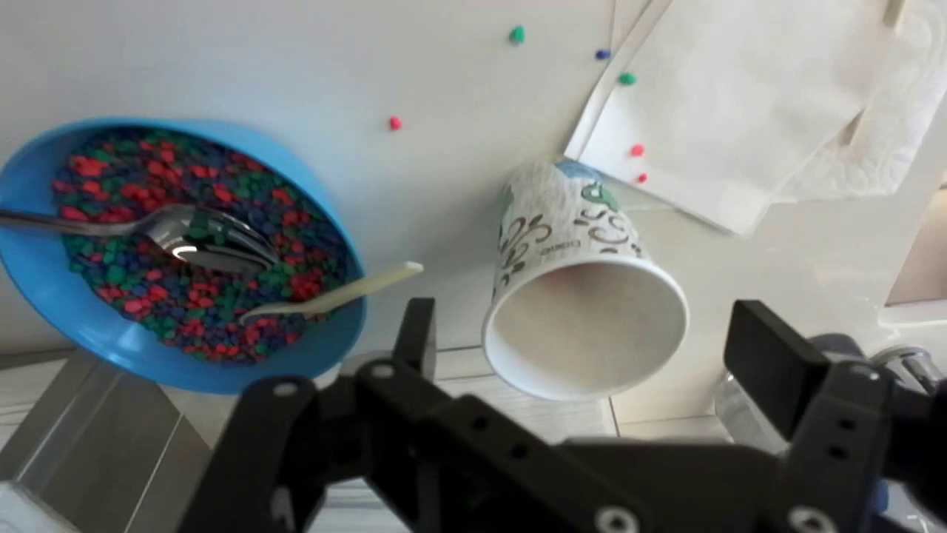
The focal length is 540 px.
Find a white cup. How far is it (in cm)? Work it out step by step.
Location: (555, 215)
Edge pixels: (573, 400), (607, 190)
Apparent span = √((607 − 573)² + (400 − 190)²) = 213 px
True span ≈ 10.4 cm
Distance from the camera = focal length × true span / apparent span = 540 × 10.4 / 213 = 26.4 cm
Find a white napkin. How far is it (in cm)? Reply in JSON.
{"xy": [740, 112], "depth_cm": 28.8}
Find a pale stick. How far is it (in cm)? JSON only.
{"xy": [376, 285], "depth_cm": 25.8}
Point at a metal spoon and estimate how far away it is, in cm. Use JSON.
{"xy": [200, 255], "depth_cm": 28.9}
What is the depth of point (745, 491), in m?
0.08
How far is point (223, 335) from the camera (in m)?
0.32
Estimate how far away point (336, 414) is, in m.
0.11
